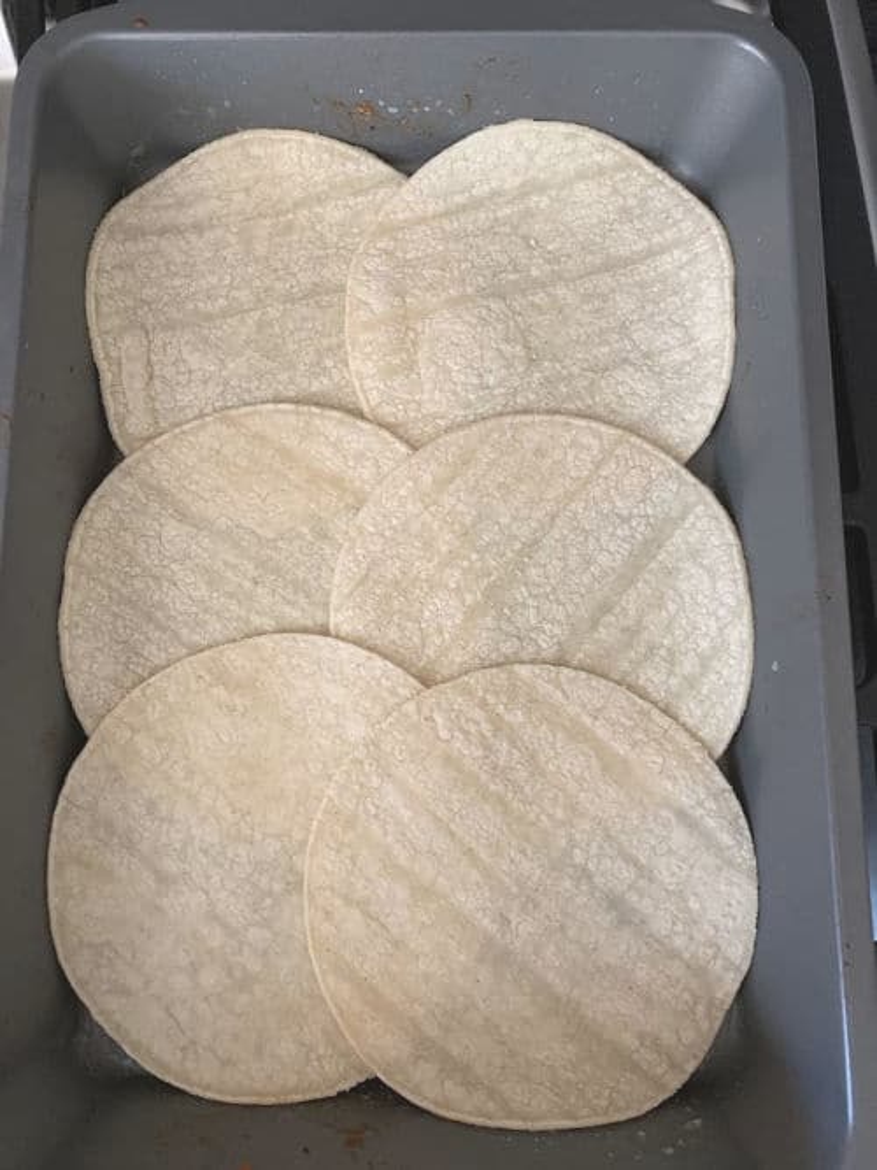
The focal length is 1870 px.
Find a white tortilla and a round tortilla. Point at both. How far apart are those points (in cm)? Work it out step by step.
White tortilla: pixel (530, 898), depth ≈ 60.6 cm
Round tortilla: pixel (211, 865), depth ≈ 60.9 cm
Gap in the image plane ≈ 10.4 cm
Depth gap = 60.9 - 60.6 = 0.3 cm
Distance = √(gap in the image plane² + depth gap²) = √(10.4² + 0.3²) = 10.4 cm
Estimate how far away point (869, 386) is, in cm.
67.6
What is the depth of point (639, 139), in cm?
69.7
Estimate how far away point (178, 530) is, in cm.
64.5
